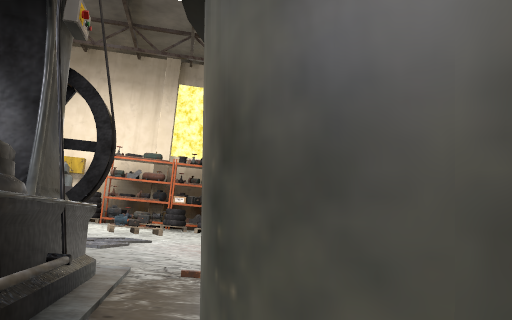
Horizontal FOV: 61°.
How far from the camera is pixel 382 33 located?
18.2 centimetres

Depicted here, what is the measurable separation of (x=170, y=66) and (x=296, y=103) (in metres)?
13.14

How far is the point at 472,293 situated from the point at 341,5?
0.13 m

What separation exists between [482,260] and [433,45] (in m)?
0.08

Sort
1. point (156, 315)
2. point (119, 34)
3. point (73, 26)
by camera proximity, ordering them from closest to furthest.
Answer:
point (156, 315) < point (73, 26) < point (119, 34)

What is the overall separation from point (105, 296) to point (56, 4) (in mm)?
1325

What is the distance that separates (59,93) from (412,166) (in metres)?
1.80

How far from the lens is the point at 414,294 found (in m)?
0.17

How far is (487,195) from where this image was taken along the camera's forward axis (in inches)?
6.01

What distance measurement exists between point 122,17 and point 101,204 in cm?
490.7

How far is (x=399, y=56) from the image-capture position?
17.6 centimetres

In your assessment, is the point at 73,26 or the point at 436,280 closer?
the point at 436,280

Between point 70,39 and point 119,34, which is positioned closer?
point 70,39

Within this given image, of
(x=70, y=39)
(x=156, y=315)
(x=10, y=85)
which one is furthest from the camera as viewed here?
(x=70, y=39)

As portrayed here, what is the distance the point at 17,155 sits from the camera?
182.2cm

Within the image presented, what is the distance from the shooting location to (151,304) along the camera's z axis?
1.76m

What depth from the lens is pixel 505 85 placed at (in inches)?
6.01

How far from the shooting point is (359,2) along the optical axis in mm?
190

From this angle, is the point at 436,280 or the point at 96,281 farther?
the point at 96,281

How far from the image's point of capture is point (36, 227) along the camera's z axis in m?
1.43

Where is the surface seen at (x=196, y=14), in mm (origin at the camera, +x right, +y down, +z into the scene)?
(-59, -144, 427)

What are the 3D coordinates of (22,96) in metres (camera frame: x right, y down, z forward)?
(-1.053, -0.286, 1.945)

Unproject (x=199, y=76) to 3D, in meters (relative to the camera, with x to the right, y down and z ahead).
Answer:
(-1.721, -2.543, 13.141)
